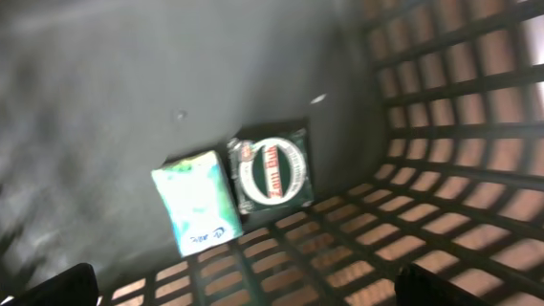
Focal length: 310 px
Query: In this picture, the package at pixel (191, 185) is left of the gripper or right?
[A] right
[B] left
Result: B
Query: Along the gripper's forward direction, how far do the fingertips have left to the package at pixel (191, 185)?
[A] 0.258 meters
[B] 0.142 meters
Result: B
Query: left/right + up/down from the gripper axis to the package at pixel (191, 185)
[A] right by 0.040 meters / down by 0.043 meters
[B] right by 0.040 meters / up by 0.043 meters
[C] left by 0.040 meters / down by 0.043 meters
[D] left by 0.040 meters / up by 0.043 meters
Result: C
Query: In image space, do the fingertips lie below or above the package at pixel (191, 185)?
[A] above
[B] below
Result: B
